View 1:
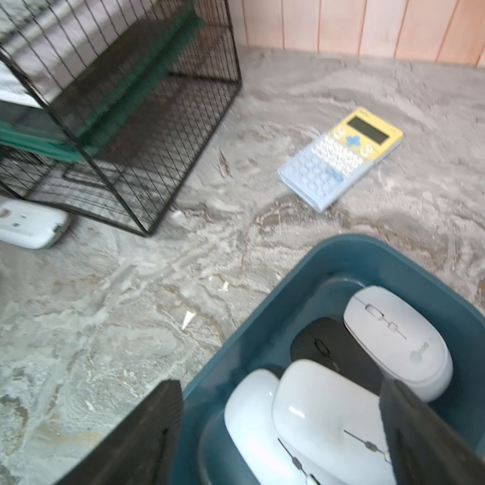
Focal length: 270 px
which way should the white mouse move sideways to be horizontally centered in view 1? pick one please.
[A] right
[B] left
B

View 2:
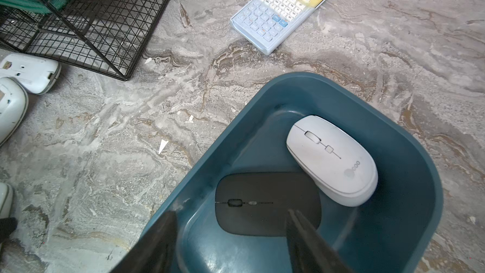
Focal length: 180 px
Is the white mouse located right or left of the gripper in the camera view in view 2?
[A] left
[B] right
B

